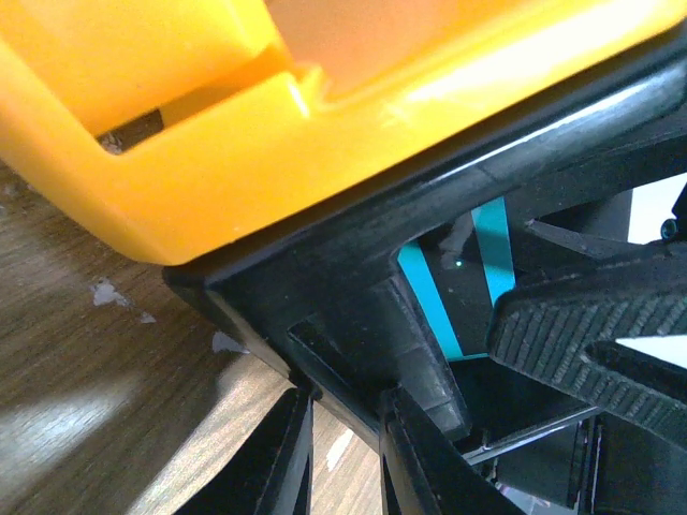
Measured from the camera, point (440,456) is 2.4 in away.
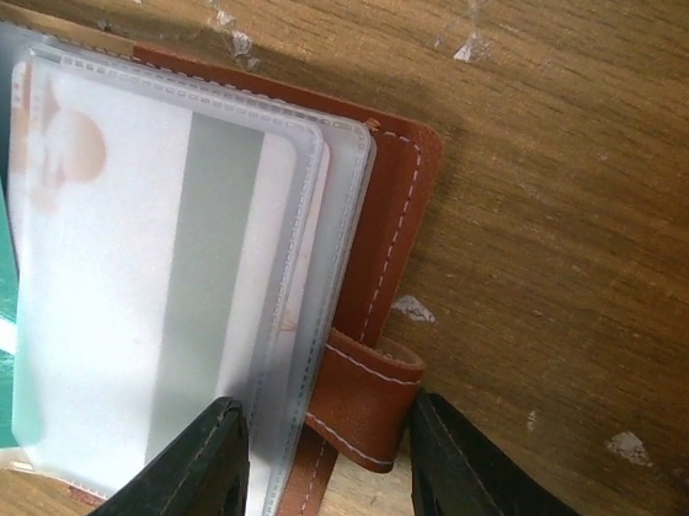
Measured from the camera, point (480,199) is 3.6 in away.
